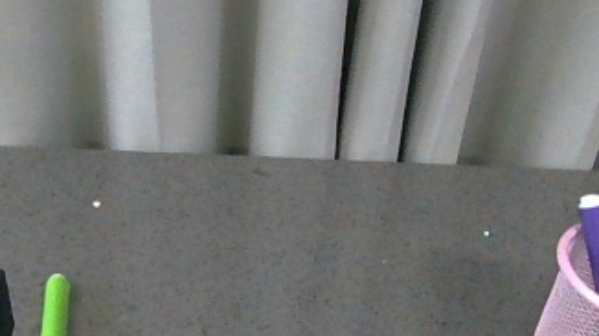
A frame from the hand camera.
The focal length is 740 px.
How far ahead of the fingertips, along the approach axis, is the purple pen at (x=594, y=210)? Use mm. 259mm
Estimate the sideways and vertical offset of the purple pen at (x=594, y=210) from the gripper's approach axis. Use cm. 19.4cm to the right, 16.5cm down
